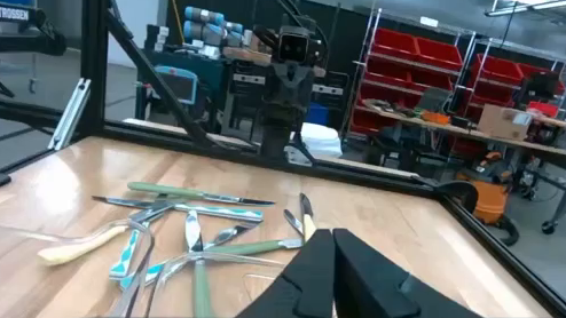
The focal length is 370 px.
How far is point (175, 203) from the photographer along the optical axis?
0.522 m

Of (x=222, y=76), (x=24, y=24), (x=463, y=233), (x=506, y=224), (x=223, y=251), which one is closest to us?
(x=223, y=251)

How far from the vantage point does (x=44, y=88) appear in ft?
14.289

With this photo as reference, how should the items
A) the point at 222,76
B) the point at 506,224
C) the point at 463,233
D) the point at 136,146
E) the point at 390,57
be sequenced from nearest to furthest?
the point at 463,233, the point at 136,146, the point at 222,76, the point at 506,224, the point at 390,57

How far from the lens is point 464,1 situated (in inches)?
191.52

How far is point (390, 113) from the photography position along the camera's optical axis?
123.44 inches

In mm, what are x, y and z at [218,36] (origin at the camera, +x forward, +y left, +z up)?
(2786, 472, 900)

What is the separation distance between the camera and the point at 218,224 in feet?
1.611

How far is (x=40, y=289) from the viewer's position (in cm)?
32.1

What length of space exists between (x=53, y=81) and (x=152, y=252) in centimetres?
517.7

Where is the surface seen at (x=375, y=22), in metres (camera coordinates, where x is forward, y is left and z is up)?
(4.498, -1.110, 1.640)

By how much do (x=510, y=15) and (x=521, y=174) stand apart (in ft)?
7.435

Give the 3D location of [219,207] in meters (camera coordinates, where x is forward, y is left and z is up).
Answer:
(0.534, 0.091, -0.070)

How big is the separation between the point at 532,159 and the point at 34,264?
4425 mm

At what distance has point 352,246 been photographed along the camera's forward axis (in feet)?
0.296

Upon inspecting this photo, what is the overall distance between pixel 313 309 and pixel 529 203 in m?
4.683

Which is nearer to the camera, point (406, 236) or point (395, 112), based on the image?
point (406, 236)

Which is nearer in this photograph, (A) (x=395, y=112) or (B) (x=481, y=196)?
(B) (x=481, y=196)

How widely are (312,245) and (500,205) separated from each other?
335.7cm

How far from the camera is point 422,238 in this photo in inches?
22.69

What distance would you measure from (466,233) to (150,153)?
59.0cm

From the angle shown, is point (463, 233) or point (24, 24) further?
point (24, 24)

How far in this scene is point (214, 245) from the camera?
17.24 inches
